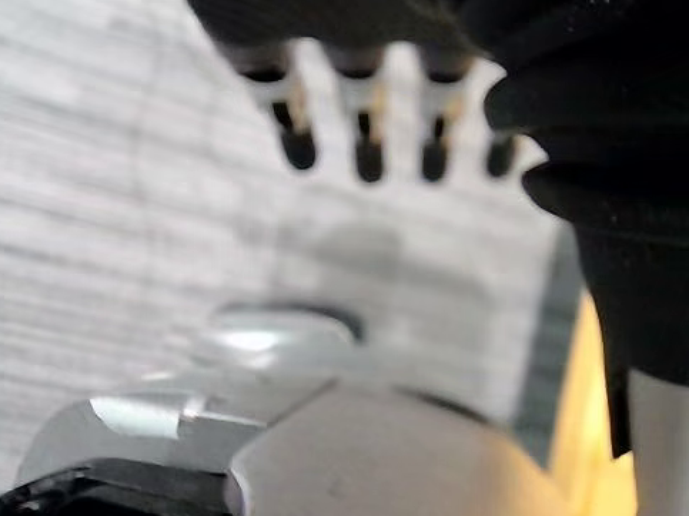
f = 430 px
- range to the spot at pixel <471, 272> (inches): 23.4
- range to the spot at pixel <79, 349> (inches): 20.4
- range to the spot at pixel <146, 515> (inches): 3.8
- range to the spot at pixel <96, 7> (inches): 21.2
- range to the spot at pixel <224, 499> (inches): 3.6
